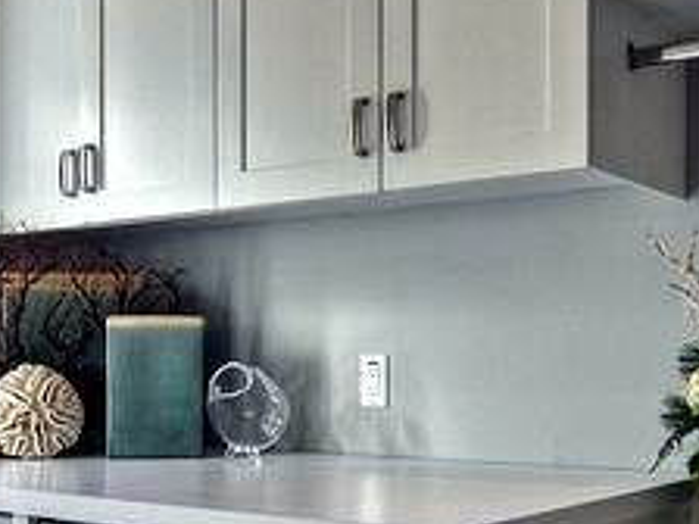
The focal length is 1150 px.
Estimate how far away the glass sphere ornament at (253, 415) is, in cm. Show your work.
Opposite edges: (247, 363), (247, 459)
Physical span ≈ 18.9 cm
Span in the image = 459 − 363 = 96 px
Distance = focal length × physical span ÷ span in the image = 1150 × 18.9 ÷ 96 = 226.4 cm
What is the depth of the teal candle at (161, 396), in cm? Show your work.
Opposite edges: (154, 315), (154, 459)
Physical span ≈ 28.8 cm
Span in the image = 459 − 315 = 144 px
Distance = focal length × physical span ÷ span in the image = 1150 × 28.8 ÷ 144 = 230.0 cm
